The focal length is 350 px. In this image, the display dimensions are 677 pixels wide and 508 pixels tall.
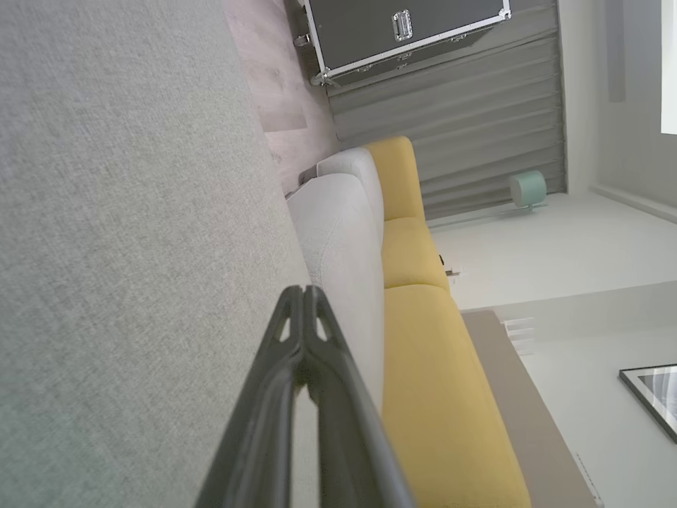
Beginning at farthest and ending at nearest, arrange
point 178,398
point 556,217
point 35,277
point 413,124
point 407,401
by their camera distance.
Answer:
point 413,124, point 556,217, point 407,401, point 178,398, point 35,277

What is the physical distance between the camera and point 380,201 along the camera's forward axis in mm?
2366

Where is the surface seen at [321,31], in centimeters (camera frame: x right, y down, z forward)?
(-11.3, -142.5, 223.8)

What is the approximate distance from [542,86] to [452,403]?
327.2cm

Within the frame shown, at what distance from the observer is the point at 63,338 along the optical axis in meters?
0.103

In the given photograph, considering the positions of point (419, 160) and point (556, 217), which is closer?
point (556, 217)

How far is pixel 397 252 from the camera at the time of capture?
2151 mm

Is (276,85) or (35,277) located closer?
(35,277)

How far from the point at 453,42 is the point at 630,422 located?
7.963ft

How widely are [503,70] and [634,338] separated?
243.4 centimetres

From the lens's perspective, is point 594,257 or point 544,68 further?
point 544,68

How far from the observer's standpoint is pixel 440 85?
3.272 m

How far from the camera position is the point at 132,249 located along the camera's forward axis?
0.458 ft

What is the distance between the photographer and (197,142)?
20.8 centimetres

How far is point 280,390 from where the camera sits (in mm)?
67

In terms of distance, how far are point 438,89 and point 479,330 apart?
239.9cm

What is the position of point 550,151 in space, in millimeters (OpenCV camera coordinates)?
(1957, -952, 3416)

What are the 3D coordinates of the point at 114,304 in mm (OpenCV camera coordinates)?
(-88, 20, 125)

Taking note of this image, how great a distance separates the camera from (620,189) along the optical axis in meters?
3.140

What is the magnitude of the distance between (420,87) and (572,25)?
1.265 metres

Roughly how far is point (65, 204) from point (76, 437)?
0.266 ft

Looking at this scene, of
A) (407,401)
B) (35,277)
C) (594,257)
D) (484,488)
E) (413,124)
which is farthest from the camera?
(413,124)

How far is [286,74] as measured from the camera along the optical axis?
6.455ft
